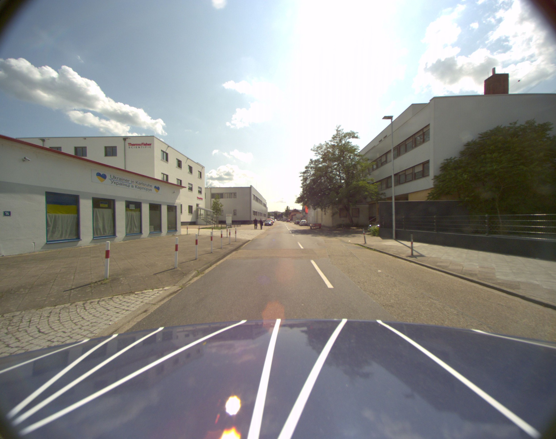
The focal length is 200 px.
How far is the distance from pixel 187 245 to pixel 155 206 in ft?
30.6

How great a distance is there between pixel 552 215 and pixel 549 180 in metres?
2.89

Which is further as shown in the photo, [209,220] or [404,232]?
[209,220]

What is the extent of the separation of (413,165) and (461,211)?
7.54 meters

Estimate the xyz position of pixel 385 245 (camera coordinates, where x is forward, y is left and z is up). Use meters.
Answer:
(11.30, -6.15, -1.39)

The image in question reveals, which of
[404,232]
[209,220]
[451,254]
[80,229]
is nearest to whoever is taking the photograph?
[451,254]

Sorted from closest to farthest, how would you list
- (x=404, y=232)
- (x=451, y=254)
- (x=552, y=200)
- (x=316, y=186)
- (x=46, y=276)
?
(x=46, y=276) → (x=451, y=254) → (x=404, y=232) → (x=552, y=200) → (x=316, y=186)

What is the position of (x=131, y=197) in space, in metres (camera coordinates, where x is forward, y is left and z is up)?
(13.14, 9.92, 1.59)

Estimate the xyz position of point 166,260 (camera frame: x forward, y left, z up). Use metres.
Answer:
(7.63, 4.39, -1.50)

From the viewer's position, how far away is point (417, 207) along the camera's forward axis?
15332mm

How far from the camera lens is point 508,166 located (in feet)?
45.9

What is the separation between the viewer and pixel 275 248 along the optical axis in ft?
36.7

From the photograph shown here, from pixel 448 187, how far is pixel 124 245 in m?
23.6

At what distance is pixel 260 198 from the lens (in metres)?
73.1

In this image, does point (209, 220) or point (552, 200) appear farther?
point (209, 220)

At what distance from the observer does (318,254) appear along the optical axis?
9.32 metres

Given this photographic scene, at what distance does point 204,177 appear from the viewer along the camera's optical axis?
48646 millimetres

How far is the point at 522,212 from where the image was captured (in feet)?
46.5

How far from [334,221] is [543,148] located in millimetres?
21366

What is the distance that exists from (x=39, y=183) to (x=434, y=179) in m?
25.7

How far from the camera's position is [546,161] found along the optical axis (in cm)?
1406

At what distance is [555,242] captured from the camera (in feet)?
39.3

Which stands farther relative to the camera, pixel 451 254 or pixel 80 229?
pixel 80 229
